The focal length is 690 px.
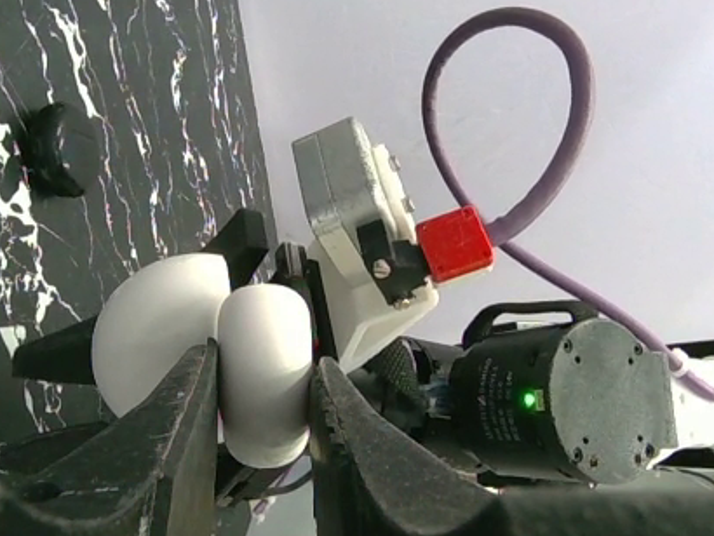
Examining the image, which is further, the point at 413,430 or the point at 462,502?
the point at 413,430

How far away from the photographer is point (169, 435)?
0.297ft

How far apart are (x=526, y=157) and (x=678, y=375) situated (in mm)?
472

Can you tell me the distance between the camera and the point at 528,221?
208 mm

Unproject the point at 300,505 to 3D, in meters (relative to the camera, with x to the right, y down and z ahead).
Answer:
(-0.071, 0.297, 0.844)

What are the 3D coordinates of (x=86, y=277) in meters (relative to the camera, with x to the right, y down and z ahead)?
(-0.153, 0.005, 0.371)

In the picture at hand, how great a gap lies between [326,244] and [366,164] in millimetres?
27

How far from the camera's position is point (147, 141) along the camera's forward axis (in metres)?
0.47

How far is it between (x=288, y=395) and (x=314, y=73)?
0.71m

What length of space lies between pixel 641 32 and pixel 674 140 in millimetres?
124

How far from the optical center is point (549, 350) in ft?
0.77

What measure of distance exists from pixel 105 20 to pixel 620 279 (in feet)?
2.20

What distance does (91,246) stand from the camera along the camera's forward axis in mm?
379

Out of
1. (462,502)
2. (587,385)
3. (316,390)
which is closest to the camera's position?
(462,502)

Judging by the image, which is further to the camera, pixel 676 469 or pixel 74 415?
pixel 676 469

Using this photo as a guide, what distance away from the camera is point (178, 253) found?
1.686 ft

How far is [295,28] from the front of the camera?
0.78 metres

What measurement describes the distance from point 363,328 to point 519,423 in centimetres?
6.3

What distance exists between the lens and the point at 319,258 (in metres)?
0.25

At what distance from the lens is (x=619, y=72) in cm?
76.9

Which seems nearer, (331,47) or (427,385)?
(427,385)

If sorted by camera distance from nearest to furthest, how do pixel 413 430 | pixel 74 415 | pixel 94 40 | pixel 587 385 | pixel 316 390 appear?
pixel 316 390 < pixel 587 385 < pixel 413 430 < pixel 74 415 < pixel 94 40

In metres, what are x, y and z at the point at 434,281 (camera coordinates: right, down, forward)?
(0.022, 0.004, 0.202)
